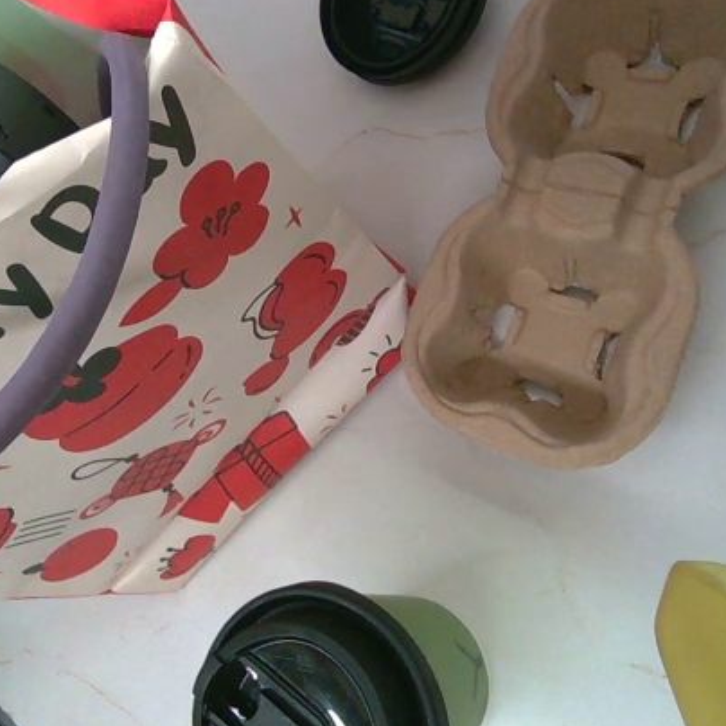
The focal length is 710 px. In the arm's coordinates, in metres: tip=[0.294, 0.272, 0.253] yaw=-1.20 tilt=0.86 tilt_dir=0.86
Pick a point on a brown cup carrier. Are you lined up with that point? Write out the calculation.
Brown cup carrier: at (552, 313)
Spot straight below the gripper: (581, 560)
Error right in the image ≈ 0.000 m
Error up in the image ≈ 0.106 m
Image right, in the arm's axes = (cos(yaw), sin(yaw)) = (cos(-1.20), sin(-1.20)) = (0.362, -0.932)
Image up, in the arm's axes = (-sin(yaw), cos(yaw)) = (0.932, 0.362)
Move = error right · image right + error up · image up = 0.000 · (0.362, -0.932) + 0.106 · (0.932, 0.362) = (0.099, 0.038) m
New position = tip + move = (0.294, 0.272) + (0.099, 0.038) = (0.393, 0.310) m
Length of the move = √(0.099² + 0.038²) = 0.106 m
Lined up (within 0.02 m)? 0.106 ≥ 0.02, so no
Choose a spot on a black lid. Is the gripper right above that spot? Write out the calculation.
Black lid: at (313, 678)
Spot straight below the gripper: (581, 560)
Error right in the image ≈ -0.063 m
Error up in the image ≈ -0.033 m
Image right, in the arm's axes = (cos(yaw), sin(yaw)) = (cos(-1.20), sin(-1.20)) = (0.362, -0.932)
Image up, in the arm's axes = (-sin(yaw), cos(yaw)) = (0.932, 0.362)
Move = error right · image right + error up · image up = -0.063 · (0.362, -0.932) + (-0.033) · (0.932, 0.362) = (-0.054, 0.047) m
New position = tip + move = (0.294, 0.272) + (-0.054, 0.047) = (0.240, 0.319) m
Length of the move = √((-0.054)² + 0.047²) = 0.072 m
Lined up (within 0.02 m)? 0.072 ≥ 0.02, so no
